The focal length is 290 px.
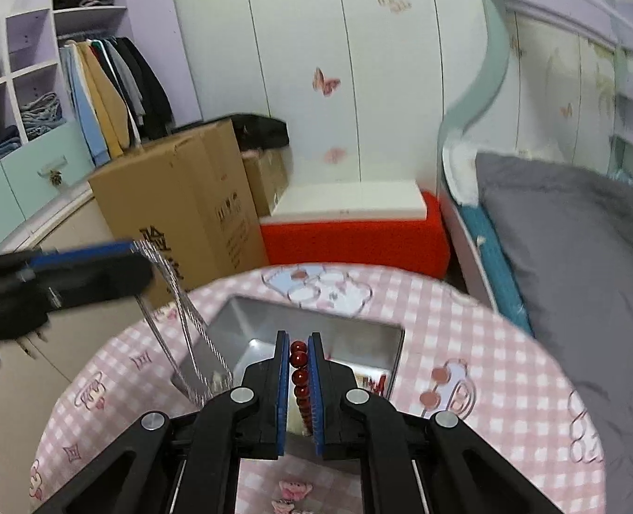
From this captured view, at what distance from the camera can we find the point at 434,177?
4.166ft

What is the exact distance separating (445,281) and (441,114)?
0.756 meters

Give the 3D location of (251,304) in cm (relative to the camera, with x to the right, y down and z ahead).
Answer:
(-5.3, 3.9, 23.1)

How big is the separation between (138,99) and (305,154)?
82.1cm

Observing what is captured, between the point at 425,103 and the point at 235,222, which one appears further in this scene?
the point at 425,103

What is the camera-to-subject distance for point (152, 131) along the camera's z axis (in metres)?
1.050

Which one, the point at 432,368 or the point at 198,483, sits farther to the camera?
the point at 432,368

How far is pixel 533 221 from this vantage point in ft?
2.311

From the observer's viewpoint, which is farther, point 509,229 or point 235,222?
point 235,222

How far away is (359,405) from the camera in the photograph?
0.073 meters

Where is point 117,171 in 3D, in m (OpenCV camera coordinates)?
(-0.577, -0.259, 0.674)

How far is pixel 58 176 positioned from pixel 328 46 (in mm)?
1163

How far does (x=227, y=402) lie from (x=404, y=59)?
4.320 ft

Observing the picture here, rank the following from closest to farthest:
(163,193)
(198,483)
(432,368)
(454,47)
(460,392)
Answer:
(198,483) < (460,392) < (432,368) < (163,193) < (454,47)

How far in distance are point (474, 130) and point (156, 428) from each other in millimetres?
1417

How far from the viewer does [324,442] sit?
64mm

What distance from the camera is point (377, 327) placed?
193 mm

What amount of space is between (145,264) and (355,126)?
4.177 ft

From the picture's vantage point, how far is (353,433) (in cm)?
6.7

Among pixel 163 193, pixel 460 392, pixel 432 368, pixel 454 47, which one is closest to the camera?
pixel 460 392

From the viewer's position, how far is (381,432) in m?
0.062

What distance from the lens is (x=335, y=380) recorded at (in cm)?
8.9

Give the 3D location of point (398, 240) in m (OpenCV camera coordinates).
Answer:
(0.321, -0.064, 1.094)
